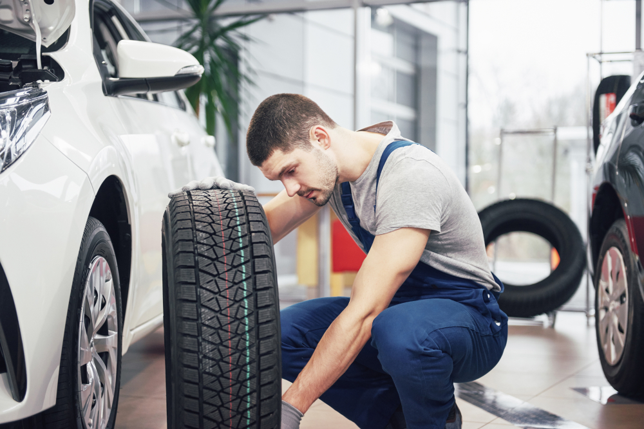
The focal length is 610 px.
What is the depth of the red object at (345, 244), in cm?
441.8
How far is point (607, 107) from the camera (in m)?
3.585
